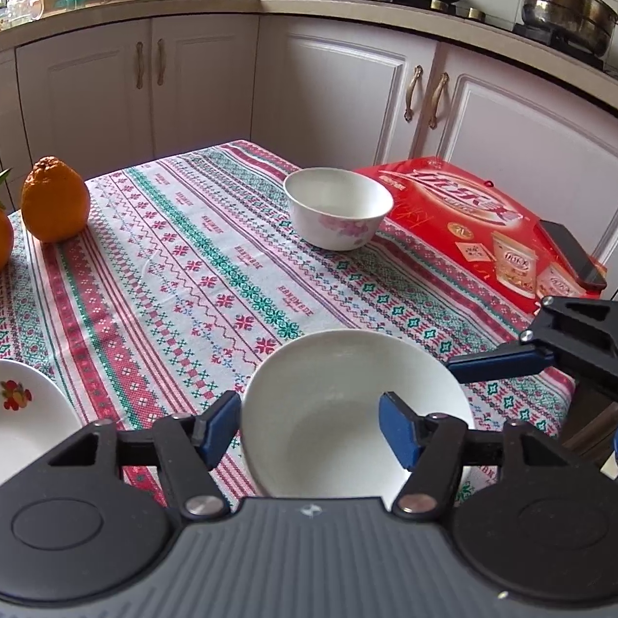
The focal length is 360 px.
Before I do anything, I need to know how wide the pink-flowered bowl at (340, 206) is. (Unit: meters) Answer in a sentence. A grasp on the pink-flowered bowl at (340, 206) requires a jaw opening of about 0.087 metres.
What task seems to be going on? A gripper seems to be handling dishes on a kitchen table.
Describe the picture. A dark gripper with blue tips reaches over a table with a patterned cloth, white dishes, orange fruit and a red package, with kitchen cabinets behind.
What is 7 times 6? Forty-two
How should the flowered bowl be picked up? Grip it gently by the rim and keep it level, since it looks breakable.
